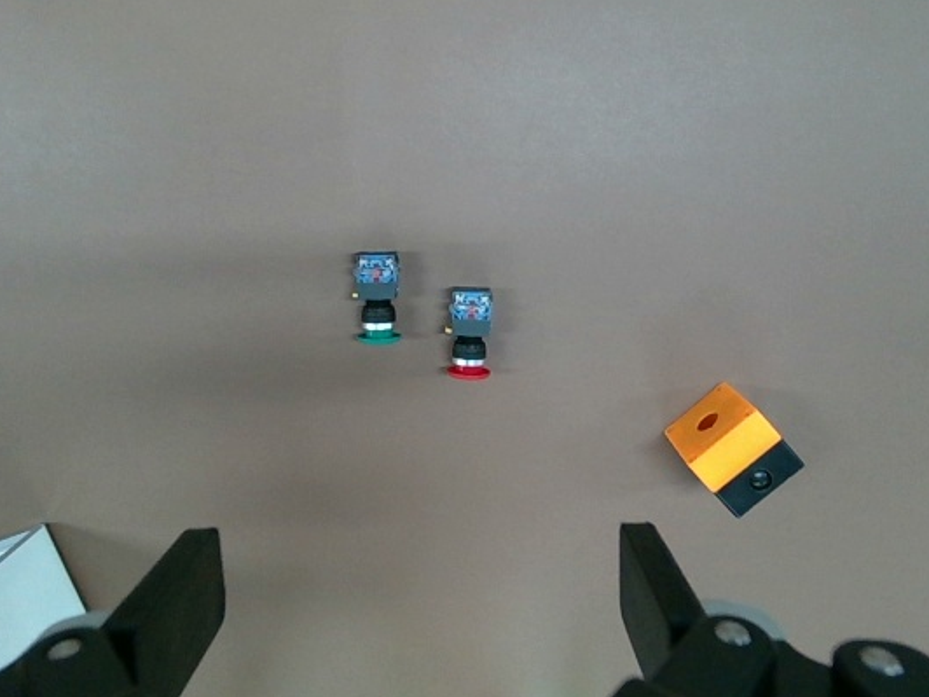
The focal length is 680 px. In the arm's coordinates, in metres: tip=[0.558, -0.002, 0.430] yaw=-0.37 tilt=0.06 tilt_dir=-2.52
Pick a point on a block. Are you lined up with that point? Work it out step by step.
Block: pixel (729, 444)
Spot straight below the gripper: (465, 276)
Gap right in the image ≈ 0.212 m
Gap up in the image ≈ -0.129 m
Image right, in the arm's axes = (cos(yaw), sin(yaw)) = (cos(-0.37), sin(-0.37)) = (0.932, -0.362)
Image up, in the arm's axes = (-sin(yaw), cos(yaw)) = (0.362, 0.932)
Move = gap right × image right + gap up × image up = 0.212 × (0.932, -0.362) + (-0.129) × (0.362, 0.932) = (0.151, -0.197) m
New position = tip + move = (0.558, -0.002) + (0.151, -0.197) = (0.709, -0.199) m
Distance to move = √(0.151² + (-0.197)²) = 0.248 m
Lined up (within 0.02 m)? 0.248 ≥ 0.02, so no
